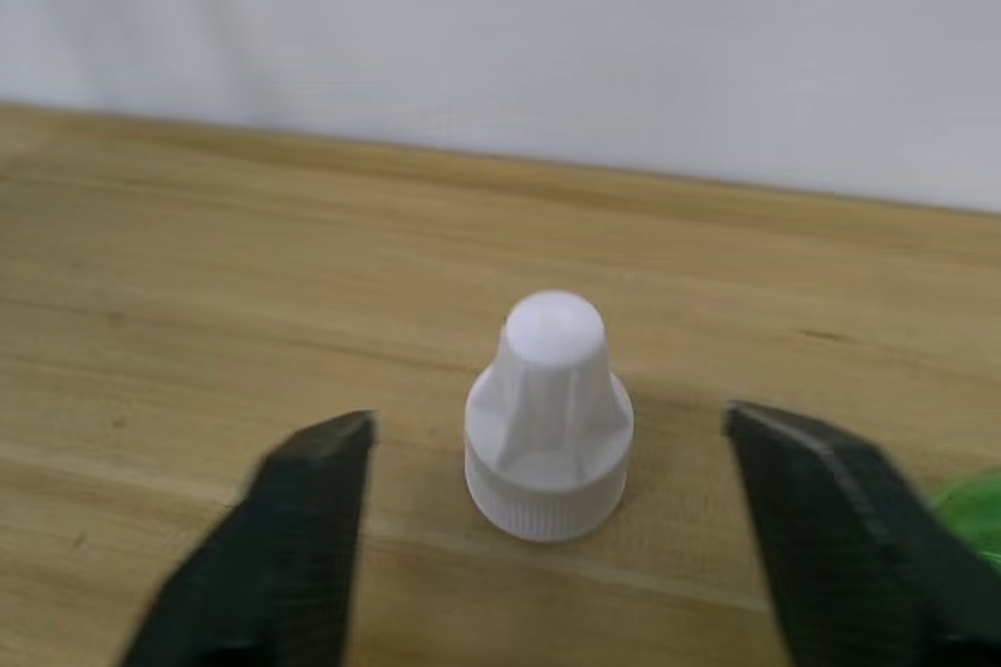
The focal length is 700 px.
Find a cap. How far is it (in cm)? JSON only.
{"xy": [551, 421], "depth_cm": 9.2}
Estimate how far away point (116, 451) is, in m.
0.119
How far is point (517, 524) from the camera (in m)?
0.105
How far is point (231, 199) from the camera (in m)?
0.162
